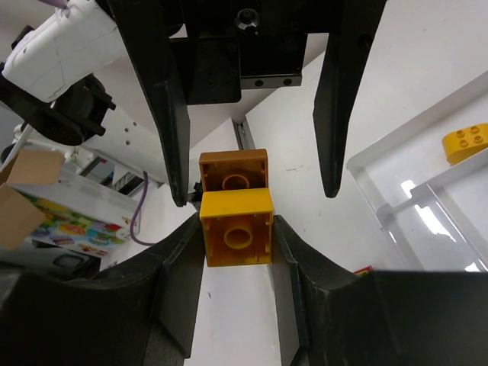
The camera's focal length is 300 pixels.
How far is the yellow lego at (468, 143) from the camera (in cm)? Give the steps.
True size ≈ 3.7 cm
Opposite edges: (463, 129), (472, 155)
Apparent size = √((472 - 463)² + (155 - 129)²) = 28 px
Distance from the camera = focal length · true size / apparent size = 300 · 3.7 / 28 = 39.6 cm
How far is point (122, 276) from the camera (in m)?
0.071
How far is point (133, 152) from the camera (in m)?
0.462
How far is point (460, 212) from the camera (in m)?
0.392
